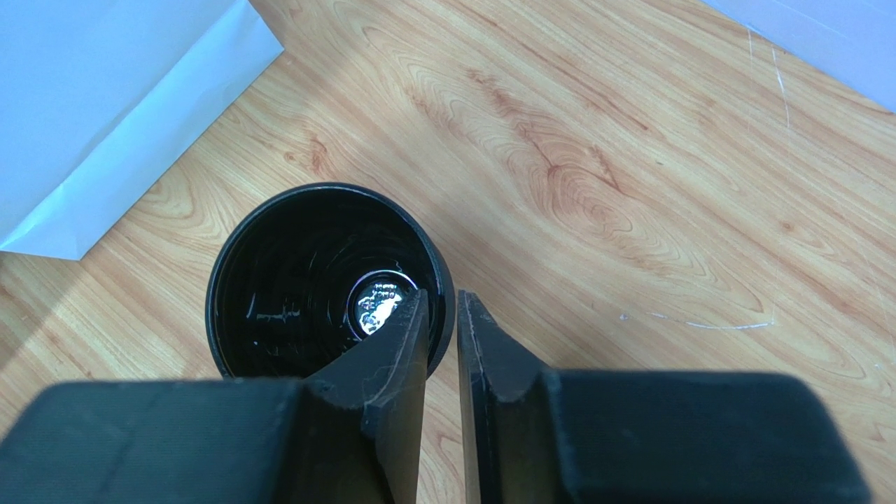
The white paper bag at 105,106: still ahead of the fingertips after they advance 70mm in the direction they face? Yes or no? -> Yes
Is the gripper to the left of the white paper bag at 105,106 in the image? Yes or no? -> No
